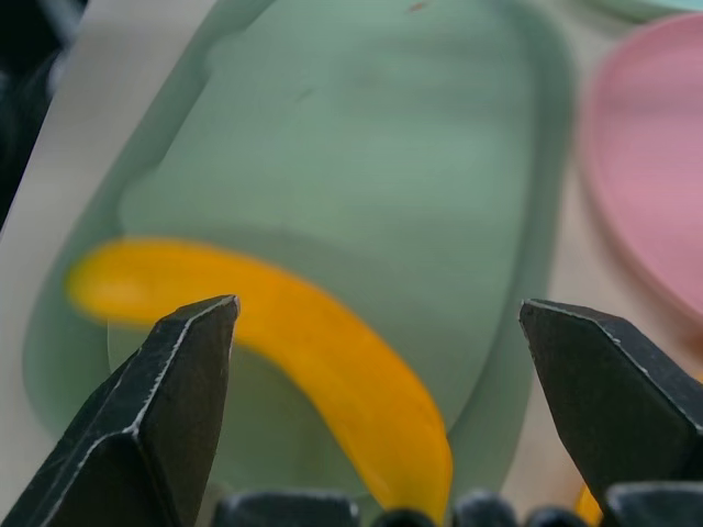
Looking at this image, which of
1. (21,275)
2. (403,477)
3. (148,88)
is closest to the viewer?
(403,477)

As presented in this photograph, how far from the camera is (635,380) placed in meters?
0.064

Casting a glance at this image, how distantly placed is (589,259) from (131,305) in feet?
0.635

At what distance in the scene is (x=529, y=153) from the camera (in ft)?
0.721

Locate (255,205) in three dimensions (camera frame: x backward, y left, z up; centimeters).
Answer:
(-20.3, 4.3, 2.7)

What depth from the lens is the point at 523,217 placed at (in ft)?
0.675

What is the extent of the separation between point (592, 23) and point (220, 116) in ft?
0.744

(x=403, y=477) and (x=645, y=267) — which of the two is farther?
(x=645, y=267)

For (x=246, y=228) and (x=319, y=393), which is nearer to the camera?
(x=319, y=393)

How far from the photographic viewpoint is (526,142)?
0.223 meters

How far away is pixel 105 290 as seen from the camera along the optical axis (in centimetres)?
15.3

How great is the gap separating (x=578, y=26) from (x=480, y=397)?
0.765 feet

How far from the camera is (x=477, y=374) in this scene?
17.5 centimetres

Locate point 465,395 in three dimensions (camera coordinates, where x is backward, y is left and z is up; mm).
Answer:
(-170, -47, -52)

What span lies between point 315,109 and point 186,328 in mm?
179

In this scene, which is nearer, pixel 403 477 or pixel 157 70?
pixel 403 477

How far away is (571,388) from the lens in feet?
0.263

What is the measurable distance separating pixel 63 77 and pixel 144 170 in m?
0.086

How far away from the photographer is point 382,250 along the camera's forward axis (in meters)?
0.196

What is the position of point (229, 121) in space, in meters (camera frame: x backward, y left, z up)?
(-0.220, 0.060, 0.072)

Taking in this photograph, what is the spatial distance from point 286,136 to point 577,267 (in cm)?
15.2

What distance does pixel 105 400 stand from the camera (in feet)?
0.197

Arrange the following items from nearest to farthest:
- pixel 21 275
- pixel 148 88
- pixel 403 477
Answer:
pixel 403 477
pixel 21 275
pixel 148 88
